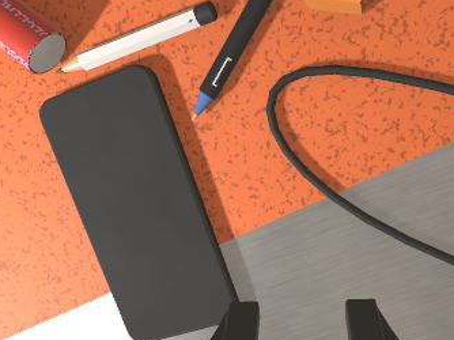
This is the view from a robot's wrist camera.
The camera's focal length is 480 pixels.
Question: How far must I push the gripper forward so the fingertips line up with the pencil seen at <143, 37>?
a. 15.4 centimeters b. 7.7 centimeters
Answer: a. 15.4 centimeters

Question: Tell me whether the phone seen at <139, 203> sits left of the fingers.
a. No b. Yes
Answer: b. Yes

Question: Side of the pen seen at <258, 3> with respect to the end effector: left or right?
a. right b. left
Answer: b. left

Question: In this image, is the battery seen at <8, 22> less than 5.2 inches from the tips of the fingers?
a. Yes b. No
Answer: b. No

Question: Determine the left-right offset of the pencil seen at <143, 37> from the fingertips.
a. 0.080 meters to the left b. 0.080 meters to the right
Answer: a. 0.080 meters to the left

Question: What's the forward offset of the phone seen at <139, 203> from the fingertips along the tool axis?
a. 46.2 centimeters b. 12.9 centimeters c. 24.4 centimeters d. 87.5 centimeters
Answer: b. 12.9 centimeters

